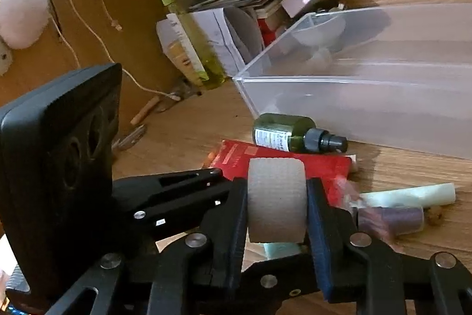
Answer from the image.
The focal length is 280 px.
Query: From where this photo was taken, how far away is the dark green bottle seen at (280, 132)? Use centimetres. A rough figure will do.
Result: 26
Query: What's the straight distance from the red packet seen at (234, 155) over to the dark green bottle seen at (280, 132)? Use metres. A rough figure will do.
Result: 0.05
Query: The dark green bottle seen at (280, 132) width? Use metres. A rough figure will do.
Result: 0.03
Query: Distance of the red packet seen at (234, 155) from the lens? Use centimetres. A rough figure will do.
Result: 25
